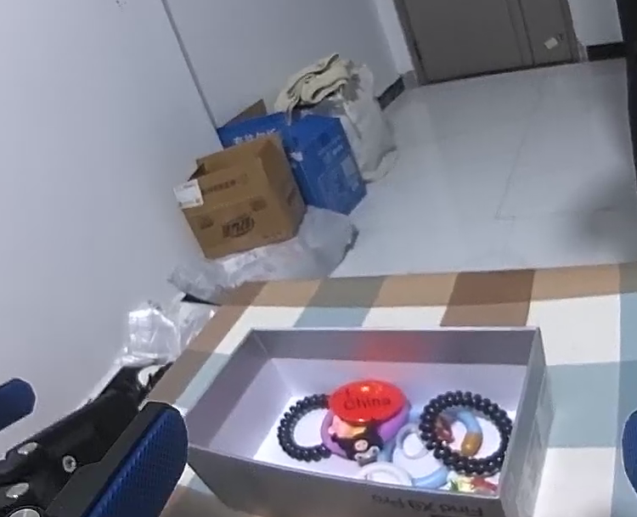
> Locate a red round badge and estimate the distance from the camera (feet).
[366, 398], 0.9 feet
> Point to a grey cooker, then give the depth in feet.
I can't find the grey cooker in this picture.
